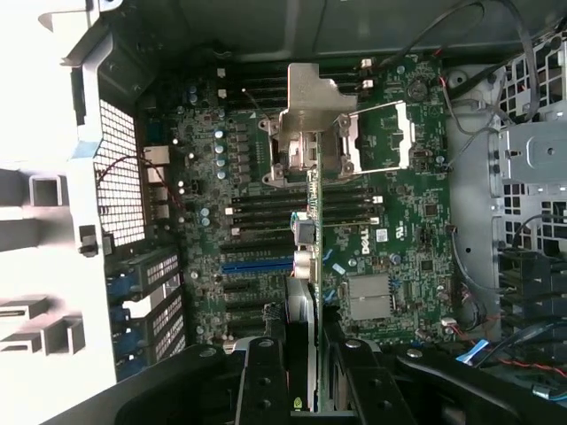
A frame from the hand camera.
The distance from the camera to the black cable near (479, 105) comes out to 37.4 cm.
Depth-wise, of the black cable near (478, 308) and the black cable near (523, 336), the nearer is the black cable near (523, 336).
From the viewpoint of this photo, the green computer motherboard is 36.6 cm away.
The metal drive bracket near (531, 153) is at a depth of 28.3 cm.
